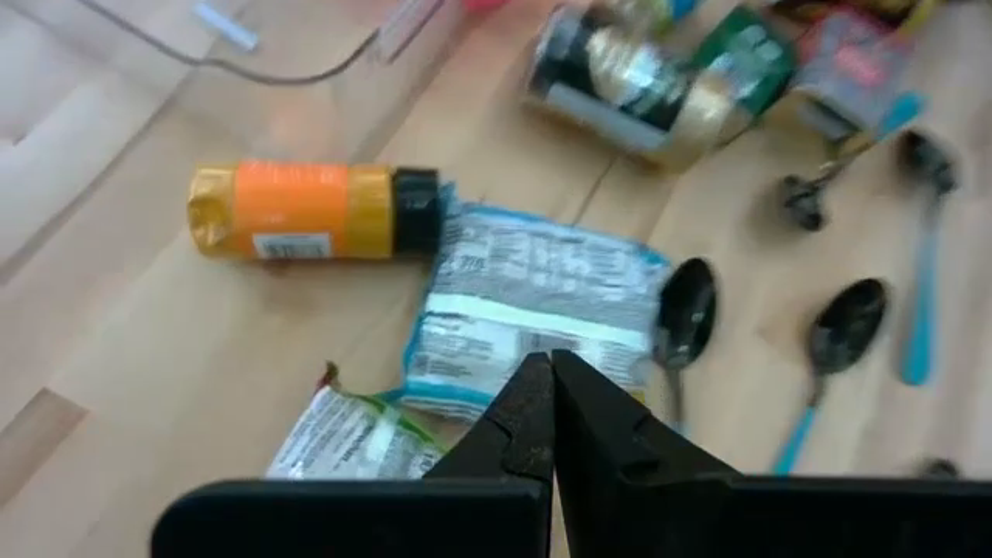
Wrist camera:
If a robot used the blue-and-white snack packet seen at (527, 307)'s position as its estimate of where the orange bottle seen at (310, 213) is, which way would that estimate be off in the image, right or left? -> right
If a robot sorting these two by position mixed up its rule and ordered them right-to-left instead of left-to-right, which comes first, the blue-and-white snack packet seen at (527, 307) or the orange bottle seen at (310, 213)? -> the blue-and-white snack packet
